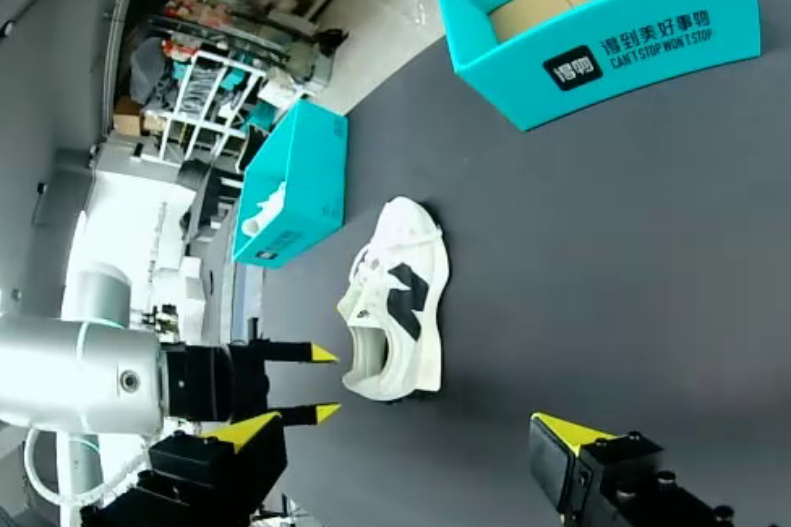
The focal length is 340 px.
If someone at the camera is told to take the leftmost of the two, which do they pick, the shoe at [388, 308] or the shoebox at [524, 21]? The shoe
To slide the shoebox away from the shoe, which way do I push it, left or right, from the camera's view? Right
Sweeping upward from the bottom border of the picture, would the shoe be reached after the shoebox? No
